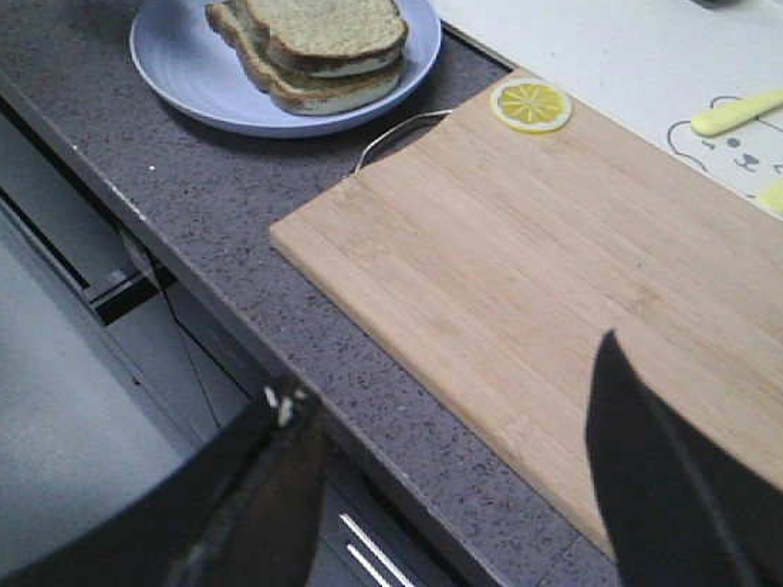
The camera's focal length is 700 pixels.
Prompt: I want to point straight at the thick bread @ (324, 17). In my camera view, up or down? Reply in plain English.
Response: Judging by the wrist camera, the tool tip reaches alignment with the thick bread @ (324, 17) by moving up.

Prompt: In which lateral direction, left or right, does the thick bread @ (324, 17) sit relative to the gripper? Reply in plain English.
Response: To line up with the thick bread @ (324, 17), the gripper must shift left.

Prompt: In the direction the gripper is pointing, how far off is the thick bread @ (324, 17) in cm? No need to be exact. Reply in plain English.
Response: Only counting the approach direction, the thick bread @ (324, 17) is forward of the fingertip plane by 41 centimeters.

